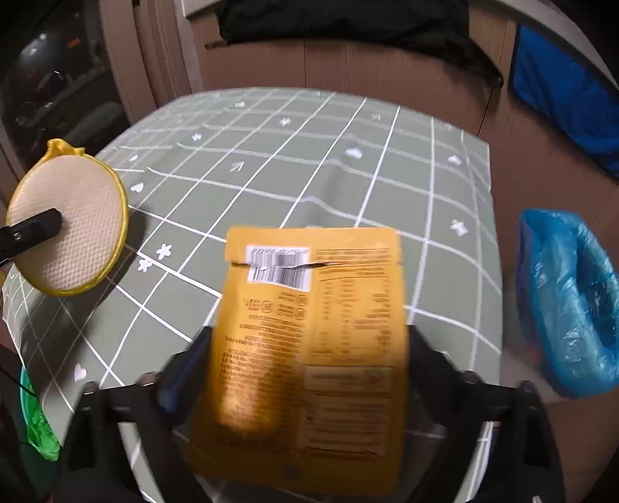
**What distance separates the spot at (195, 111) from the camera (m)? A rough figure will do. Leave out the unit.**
0.30

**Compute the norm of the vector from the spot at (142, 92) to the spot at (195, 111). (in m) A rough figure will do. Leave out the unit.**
0.57

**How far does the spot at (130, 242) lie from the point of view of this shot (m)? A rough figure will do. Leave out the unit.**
0.15

